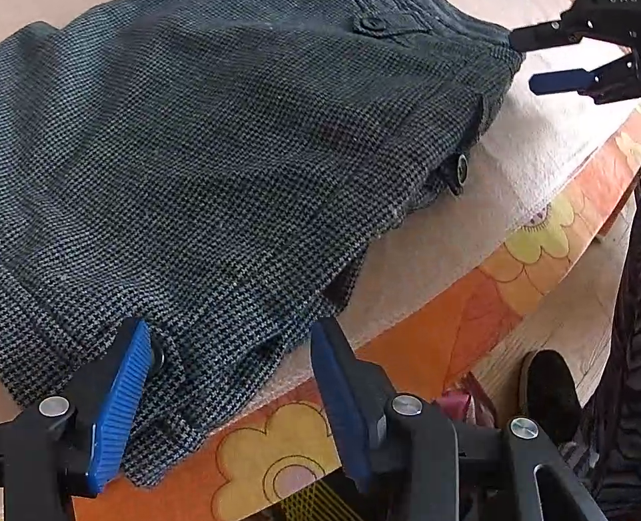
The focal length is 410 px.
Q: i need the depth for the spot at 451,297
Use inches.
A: 8.3
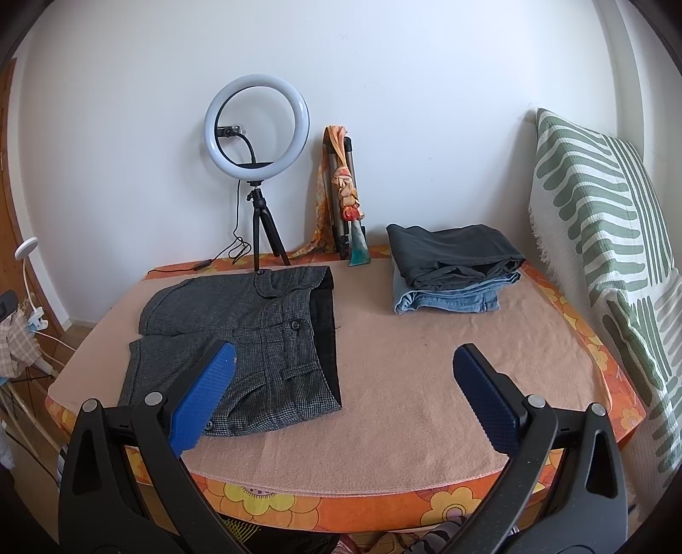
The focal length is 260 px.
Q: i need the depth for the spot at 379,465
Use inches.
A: 9.3
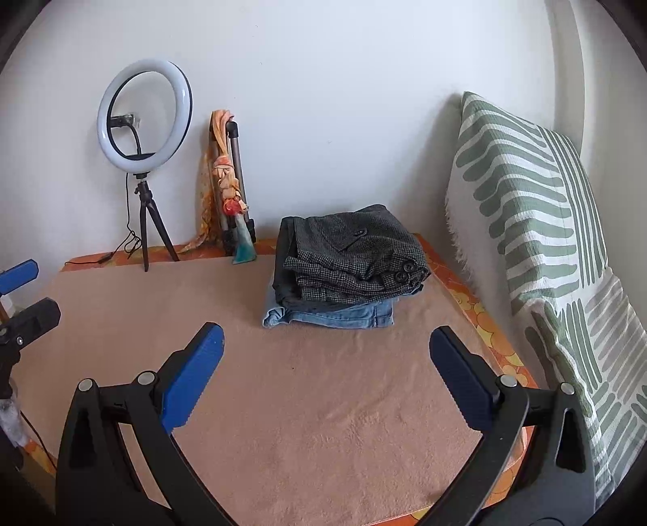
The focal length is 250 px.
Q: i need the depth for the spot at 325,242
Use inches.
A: 17.1
